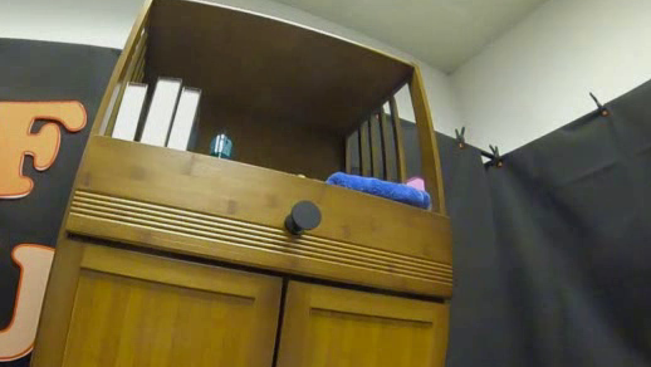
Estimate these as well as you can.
**How far off is the folded blue cloth at pixel [378, 189] from whoever took this picture (centimetres)? Use a full sentence.**
Judging by eye, the folded blue cloth at pixel [378, 189] is 67.8 centimetres from the camera.

**How far off is pixel [48, 255] from whoever took this picture (centimetres)? Use a full sentence.**
Judging by eye, pixel [48, 255] is 73.5 centimetres from the camera.

**How far off is the round dark knob at pixel [300, 216] from whoever took this picture (centimetres)? Use a full sentence.**
Judging by eye, the round dark knob at pixel [300, 216] is 51.4 centimetres from the camera.

